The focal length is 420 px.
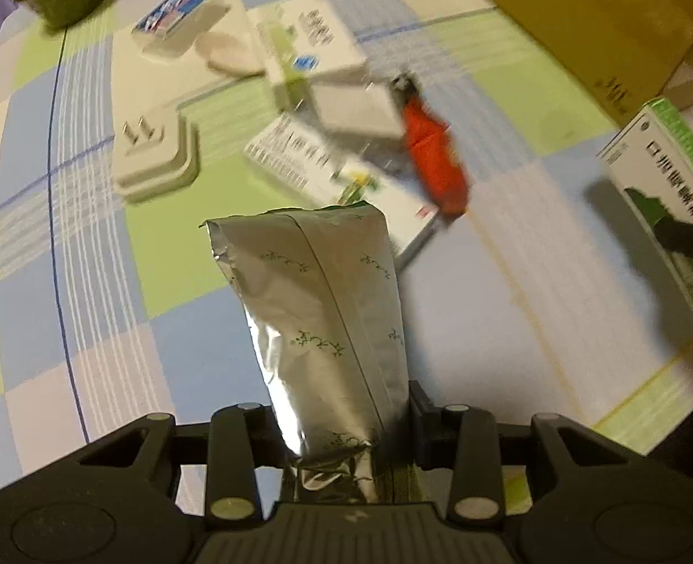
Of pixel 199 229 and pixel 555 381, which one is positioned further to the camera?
pixel 199 229

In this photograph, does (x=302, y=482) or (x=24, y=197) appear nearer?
(x=302, y=482)

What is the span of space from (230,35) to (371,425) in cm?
37.1

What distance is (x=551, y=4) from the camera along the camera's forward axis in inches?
10.76

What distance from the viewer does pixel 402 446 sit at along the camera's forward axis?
12.0cm

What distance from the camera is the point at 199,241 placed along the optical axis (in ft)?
0.88

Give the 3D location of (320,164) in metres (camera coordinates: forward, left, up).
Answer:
(0.250, 0.016, 0.072)

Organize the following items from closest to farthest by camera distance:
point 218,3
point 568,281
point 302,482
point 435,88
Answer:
1. point 302,482
2. point 568,281
3. point 435,88
4. point 218,3

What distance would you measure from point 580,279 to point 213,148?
27.7cm

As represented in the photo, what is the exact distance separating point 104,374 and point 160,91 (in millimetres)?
242

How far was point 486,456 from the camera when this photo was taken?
77 mm

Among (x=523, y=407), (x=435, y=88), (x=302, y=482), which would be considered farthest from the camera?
(x=435, y=88)

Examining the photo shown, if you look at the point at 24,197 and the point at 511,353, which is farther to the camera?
the point at 24,197

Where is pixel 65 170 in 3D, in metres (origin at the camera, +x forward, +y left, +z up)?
(0.295, 0.245, 0.098)

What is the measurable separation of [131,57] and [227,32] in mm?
103

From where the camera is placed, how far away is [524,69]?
1.020ft

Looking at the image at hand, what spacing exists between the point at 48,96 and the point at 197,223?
27.4 cm

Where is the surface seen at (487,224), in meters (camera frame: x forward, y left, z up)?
(0.262, -0.092, 0.038)

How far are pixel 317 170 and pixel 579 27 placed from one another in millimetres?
257

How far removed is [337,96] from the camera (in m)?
0.26

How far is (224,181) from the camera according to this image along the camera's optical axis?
282 mm

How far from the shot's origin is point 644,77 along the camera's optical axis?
23.1 cm

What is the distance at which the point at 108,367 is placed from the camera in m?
0.24
